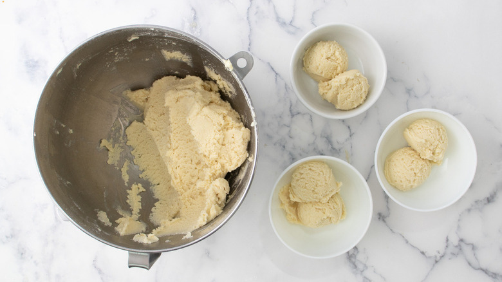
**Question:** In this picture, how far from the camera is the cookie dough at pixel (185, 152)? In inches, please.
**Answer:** around 19.8 in

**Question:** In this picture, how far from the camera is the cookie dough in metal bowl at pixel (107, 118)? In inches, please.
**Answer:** around 20.5 in

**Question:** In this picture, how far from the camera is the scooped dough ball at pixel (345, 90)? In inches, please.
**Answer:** around 20.0 in

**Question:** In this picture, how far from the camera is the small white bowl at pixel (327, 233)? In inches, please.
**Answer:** around 21.4 in

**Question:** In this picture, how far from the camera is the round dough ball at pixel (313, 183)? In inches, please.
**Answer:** around 20.1 in

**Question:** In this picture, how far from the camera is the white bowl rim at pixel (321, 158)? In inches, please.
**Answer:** around 20.4 in

